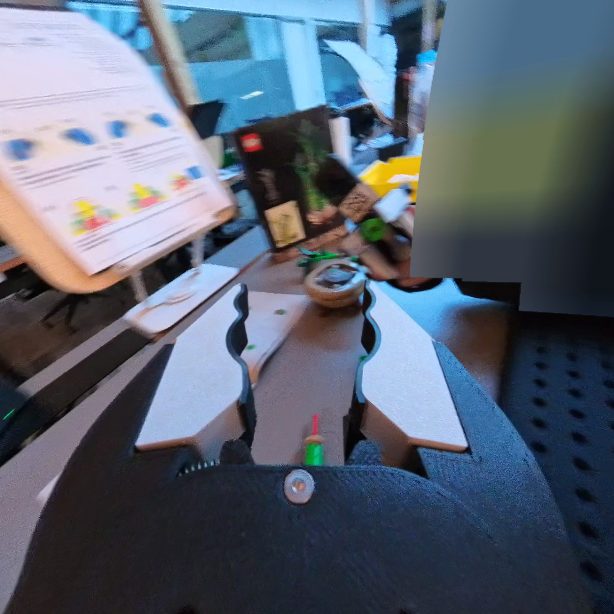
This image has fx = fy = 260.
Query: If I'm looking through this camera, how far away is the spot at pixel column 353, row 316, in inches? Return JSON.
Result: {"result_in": 15.8}
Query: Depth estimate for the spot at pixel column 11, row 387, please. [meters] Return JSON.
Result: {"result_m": 0.402}
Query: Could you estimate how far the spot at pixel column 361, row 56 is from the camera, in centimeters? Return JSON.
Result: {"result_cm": 123.1}
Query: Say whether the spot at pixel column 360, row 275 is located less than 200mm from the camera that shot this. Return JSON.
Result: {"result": false}
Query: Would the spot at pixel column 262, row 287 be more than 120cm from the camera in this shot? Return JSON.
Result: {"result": false}
